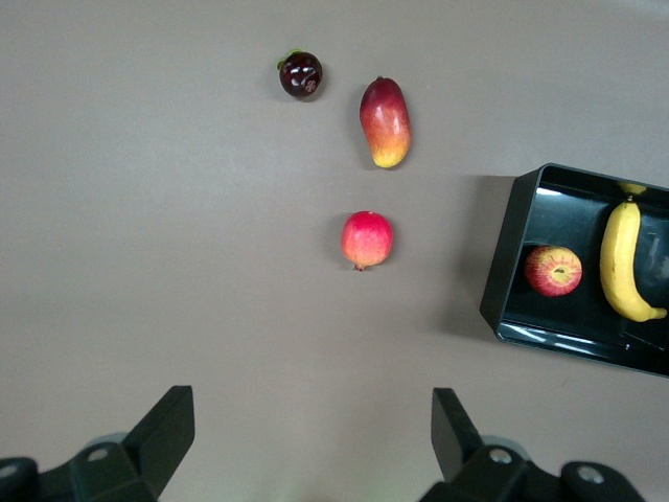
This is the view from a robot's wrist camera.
**So how far away from us is pixel (331, 196) in this picture in millimetres?**
623 mm

**Camera-to-pixel (481, 158) range in millimetres?**
611 mm

**ok so pixel (277, 335) and pixel (394, 150), which one is further away from the camera in this shot**
pixel (277, 335)

**Pixel (59, 205) is how far from the camera in millimetres?**
637 mm

**Along the viewing direction, how far away is pixel (301, 276) in millimetres?**
641 mm

**Let me know the depth of pixel (399, 24). (in millimetres)**
589 mm

